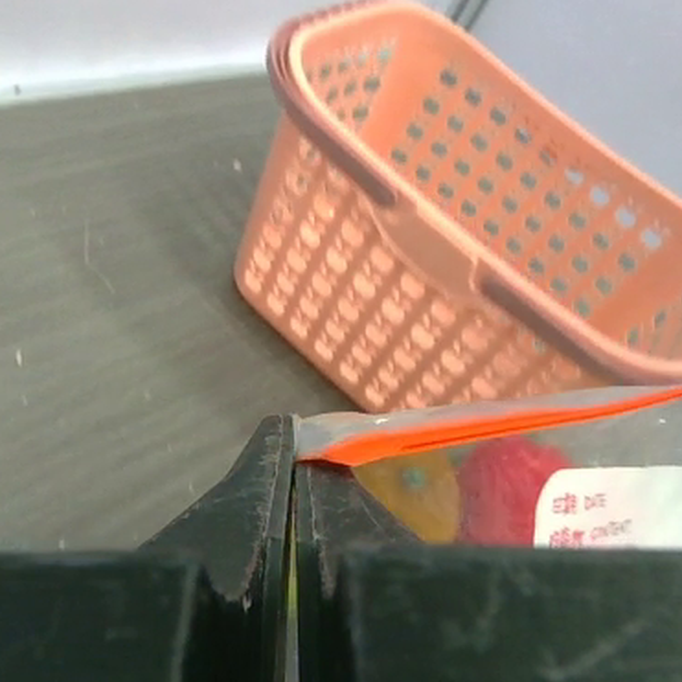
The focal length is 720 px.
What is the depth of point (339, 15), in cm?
42.6
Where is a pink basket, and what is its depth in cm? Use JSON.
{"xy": [449, 247], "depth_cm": 35.2}
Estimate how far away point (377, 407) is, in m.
0.462
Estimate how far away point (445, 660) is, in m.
0.031
